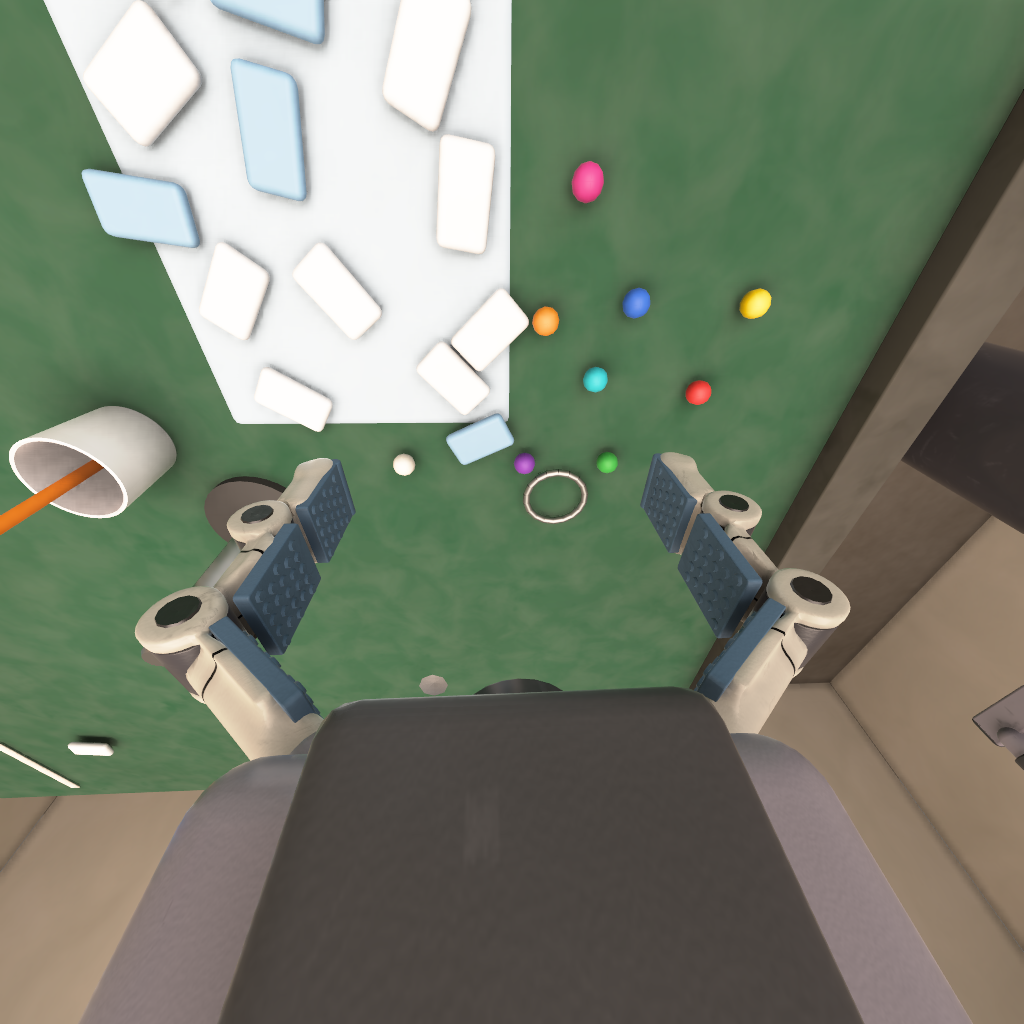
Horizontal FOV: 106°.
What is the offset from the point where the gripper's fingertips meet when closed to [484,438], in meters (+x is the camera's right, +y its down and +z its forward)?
(-0.017, -0.047, 0.168)

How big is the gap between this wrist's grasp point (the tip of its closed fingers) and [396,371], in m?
0.19

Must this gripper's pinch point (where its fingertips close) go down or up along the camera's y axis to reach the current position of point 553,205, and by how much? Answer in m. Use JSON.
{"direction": "up", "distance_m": 0.170}

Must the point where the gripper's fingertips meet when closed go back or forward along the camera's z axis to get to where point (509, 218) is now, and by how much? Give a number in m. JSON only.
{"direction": "forward", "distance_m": 0.092}

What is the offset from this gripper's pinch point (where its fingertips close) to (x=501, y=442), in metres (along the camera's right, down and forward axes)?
(-0.004, -0.045, 0.171)

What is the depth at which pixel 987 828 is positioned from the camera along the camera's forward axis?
1.39m

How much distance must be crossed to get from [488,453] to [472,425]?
0.088ft

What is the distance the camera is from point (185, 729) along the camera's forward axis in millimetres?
601

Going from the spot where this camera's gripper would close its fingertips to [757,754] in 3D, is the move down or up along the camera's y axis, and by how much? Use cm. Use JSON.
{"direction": "down", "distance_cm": 4.0}

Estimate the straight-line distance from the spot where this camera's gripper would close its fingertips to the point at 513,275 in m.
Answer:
0.18

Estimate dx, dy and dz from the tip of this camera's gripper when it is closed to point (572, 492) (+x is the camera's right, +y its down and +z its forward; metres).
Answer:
(0.060, -0.007, 0.216)

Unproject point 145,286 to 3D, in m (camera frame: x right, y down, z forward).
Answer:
(-0.233, -0.143, 0.246)

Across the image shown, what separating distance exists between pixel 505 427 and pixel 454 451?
46mm

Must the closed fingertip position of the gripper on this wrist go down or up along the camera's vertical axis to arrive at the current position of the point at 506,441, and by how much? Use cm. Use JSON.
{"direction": "up", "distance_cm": 4.5}

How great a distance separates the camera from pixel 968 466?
12.52 inches

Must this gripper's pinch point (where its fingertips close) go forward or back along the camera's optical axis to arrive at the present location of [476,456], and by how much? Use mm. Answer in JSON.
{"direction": "forward", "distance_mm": 179}

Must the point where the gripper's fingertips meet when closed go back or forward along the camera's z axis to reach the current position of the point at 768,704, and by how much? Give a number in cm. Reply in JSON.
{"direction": "back", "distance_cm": 6.7}

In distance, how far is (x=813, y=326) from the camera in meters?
0.28

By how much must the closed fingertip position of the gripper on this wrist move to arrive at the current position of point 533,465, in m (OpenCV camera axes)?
(0.022, -0.028, 0.181)

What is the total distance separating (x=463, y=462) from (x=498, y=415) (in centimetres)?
5.1
